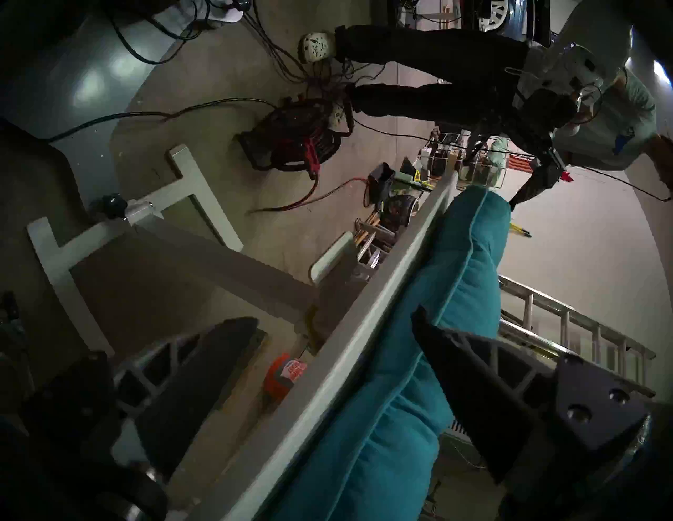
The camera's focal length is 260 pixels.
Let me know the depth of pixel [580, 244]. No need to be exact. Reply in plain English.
Along the camera's viewing axis, pixel [580, 244] is 2.1 m out.
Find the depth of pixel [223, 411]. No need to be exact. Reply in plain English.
Pixel [223, 411] lies at roughly 1.2 m from the camera.
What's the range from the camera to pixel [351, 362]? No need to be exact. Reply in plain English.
The distance from the camera to pixel [351, 362] is 0.2 m.
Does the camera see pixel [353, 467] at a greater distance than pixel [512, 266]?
no
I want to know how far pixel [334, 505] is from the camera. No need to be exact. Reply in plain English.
Pixel [334, 505] appears at a camera distance of 0.1 m.
